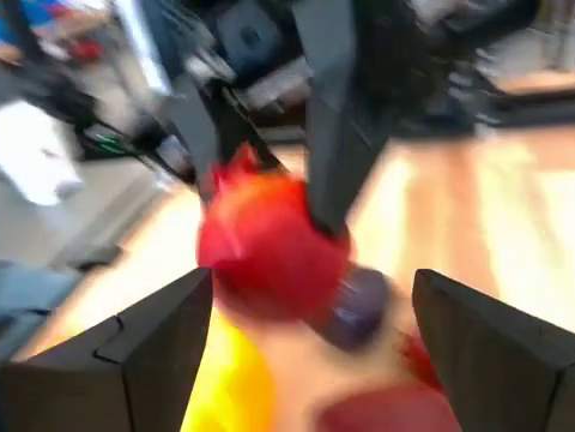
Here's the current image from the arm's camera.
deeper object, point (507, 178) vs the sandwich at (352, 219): Not in view
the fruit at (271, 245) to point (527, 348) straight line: 6.4 centimetres
